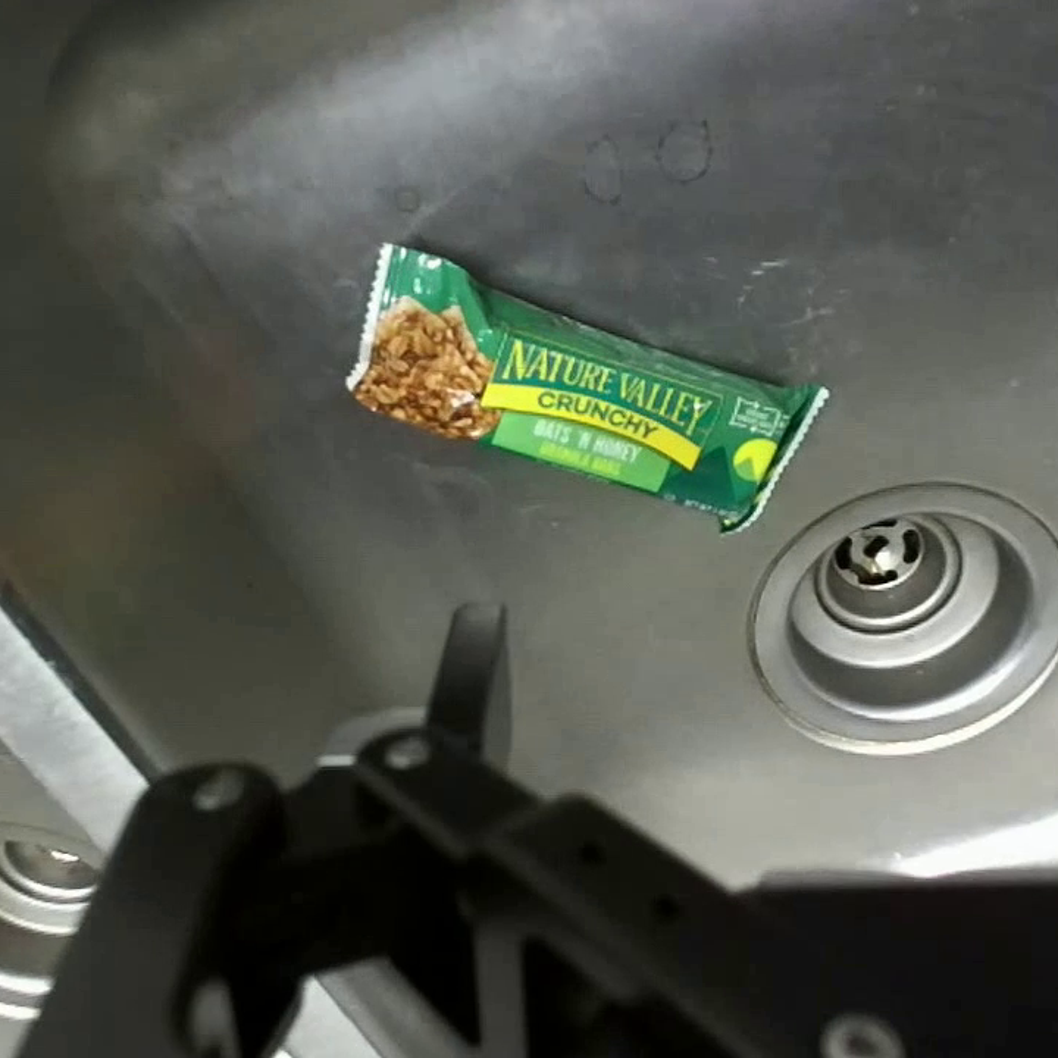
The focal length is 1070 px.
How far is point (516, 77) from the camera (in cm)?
28.5
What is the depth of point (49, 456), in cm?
24.3
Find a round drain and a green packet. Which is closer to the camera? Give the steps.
Round drain: at (914, 600), depth: about 40.3 cm
Green packet: at (484, 369), depth: about 30.3 cm
Comparison: 30.3 < 40.3
Answer: green packet
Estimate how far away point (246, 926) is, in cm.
10.0
